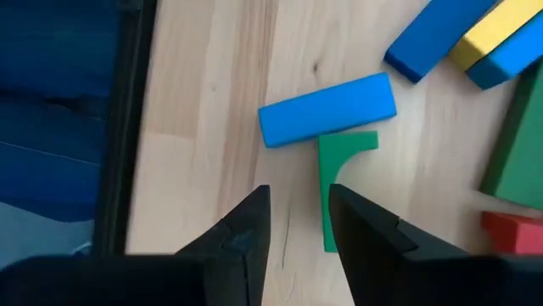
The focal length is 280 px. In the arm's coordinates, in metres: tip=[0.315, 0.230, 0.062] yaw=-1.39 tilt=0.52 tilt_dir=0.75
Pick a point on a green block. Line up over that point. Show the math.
Green block: at (340, 145)
Going straight down, the gripper lands at: (317, 189)
Error right in the picture ~ 0.016 m
Error up in the picture ~ 0.025 m
Picture right, in the arm's axes = (cos(yaw), sin(yaw)) = (cos(-1.39), sin(-1.39)) = (0.180, -0.984)
Picture up, in the arm's axes = (-sin(yaw), cos(yaw)) = (0.984, 0.180)
Move = error right * picture right + error up * picture up = 0.016 * (0.180, -0.984) + 0.025 * (0.984, 0.180) = (0.027, -0.011) m
New position = tip + move = (0.315, 0.230) + (0.027, -0.011) = (0.342, 0.219) m
Length of the move = sqrt(0.027**2 + (-0.011)**2) = 0.029 m
Lined up before moving (within 0.02 m)? 0.029 >= 0.02, so no
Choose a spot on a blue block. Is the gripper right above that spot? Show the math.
Blue block: at (351, 104)
Going straight down, the gripper lands at: (317, 189)
Error right in the picture ~ 0.022 m
Error up in the picture ~ 0.047 m
Picture right, in the arm's axes = (cos(yaw), sin(yaw)) = (cos(-1.39), sin(-1.39)) = (0.180, -0.984)
Picture up, in the arm's axes = (-sin(yaw), cos(yaw)) = (0.984, 0.180)
Move = error right * picture right + error up * picture up = 0.022 * (0.180, -0.984) + 0.047 * (0.984, 0.180) = (0.050, -0.013) m
New position = tip + move = (0.315, 0.230) + (0.050, -0.013) = (0.365, 0.217) m
Length of the move = sqrt(0.050**2 + (-0.013)**2) = 0.052 m
Lined up (within 0.02 m)? 0.052 >= 0.02, so no
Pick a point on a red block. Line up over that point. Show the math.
Red block: at (515, 230)
Going straight down, the gripper lands at: (317, 189)
Error right in the picture ~ 0.090 m
Error up in the picture ~ -0.014 m
Picture right, in the arm's axes = (cos(yaw), sin(yaw)) = (cos(-1.39), sin(-1.39)) = (0.180, -0.984)
Picture up, in the arm's axes = (-sin(yaw), cos(yaw)) = (0.984, 0.180)
Move = error right * picture right + error up * picture up = 0.090 * (0.180, -0.984) + (-0.014) * (0.984, 0.180) = (0.002, -0.091) m
New position = tip + move = (0.315, 0.230) + (0.002, -0.091) = (0.317, 0.139) m
Length of the move = sqrt(0.002**2 + (-0.091)**2) = 0.091 m
Lined up before moving (within 0.02 m)? 0.091 >= 0.02, so no
